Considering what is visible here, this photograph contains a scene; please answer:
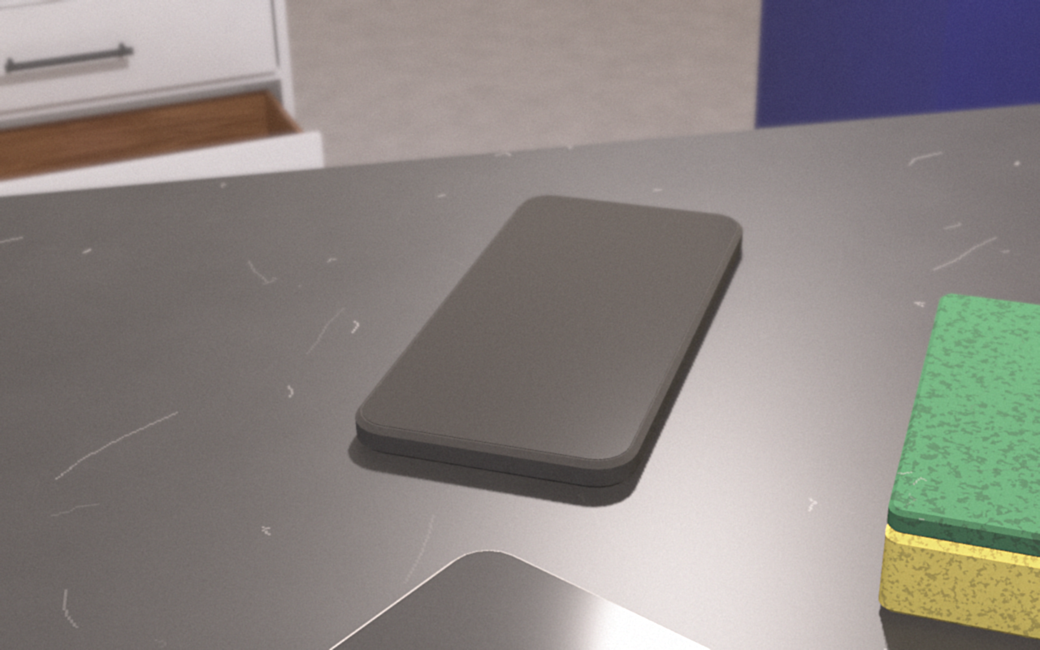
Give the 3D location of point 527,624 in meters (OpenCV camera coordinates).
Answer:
(0.002, 0.064, 0.338)

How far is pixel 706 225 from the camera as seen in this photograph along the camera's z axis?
1.689 feet

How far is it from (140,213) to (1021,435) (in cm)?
31.6

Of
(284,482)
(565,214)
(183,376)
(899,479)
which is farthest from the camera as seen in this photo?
(565,214)

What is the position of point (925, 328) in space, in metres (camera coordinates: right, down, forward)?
(0.119, 0.001, 0.468)

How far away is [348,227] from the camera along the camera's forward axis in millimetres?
538

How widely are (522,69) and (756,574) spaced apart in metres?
2.855

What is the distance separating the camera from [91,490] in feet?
1.315

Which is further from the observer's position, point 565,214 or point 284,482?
point 565,214

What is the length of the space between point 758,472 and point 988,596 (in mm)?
77

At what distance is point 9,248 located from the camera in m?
0.528

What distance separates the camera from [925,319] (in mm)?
473

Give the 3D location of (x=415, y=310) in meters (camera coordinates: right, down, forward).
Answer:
(-0.032, -0.004, 0.484)

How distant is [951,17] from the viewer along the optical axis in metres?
1.610

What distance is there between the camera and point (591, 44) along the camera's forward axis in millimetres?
3295

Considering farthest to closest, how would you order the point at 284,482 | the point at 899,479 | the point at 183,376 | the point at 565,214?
the point at 565,214 → the point at 183,376 → the point at 284,482 → the point at 899,479

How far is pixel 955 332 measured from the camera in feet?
1.337

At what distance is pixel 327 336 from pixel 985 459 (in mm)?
199

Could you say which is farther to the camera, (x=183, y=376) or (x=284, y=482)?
(x=183, y=376)

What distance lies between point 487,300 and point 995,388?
0.505ft

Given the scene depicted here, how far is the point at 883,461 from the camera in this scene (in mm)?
406

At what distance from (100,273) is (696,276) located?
19.0cm
